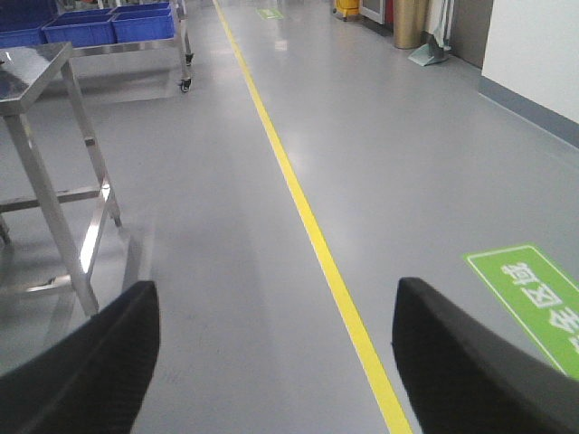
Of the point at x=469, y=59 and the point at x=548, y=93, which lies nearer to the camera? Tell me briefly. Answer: Looks like the point at x=548, y=93.
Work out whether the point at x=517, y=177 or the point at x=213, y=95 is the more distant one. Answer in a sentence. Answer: My answer is the point at x=213, y=95.
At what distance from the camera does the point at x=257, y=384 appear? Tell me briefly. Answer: Close to 1.16 m.
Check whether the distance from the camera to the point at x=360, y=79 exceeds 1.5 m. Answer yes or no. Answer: Yes.
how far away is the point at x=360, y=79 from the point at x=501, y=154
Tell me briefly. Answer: About 1.50 m.
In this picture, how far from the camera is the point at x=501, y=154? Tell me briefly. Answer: 2.40 m or so.
